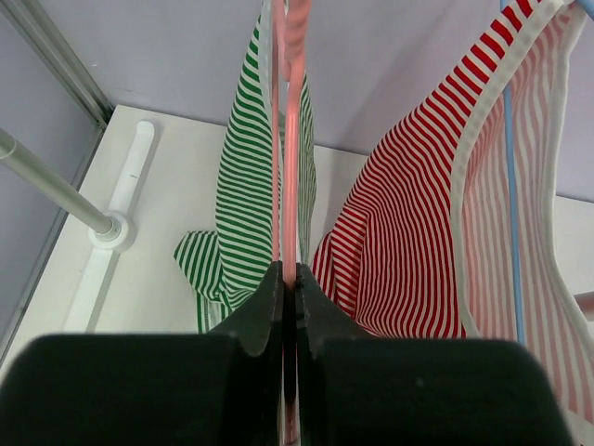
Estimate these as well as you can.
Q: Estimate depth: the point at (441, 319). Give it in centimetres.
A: 30.4 centimetres
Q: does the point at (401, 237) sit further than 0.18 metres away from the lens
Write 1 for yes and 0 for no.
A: 1
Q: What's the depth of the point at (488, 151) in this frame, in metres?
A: 0.262 metres
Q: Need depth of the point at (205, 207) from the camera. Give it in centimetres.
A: 54.9 centimetres
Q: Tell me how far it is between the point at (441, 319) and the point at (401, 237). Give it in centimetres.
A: 10.3 centimetres
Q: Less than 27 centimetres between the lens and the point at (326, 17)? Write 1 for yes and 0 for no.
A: 0
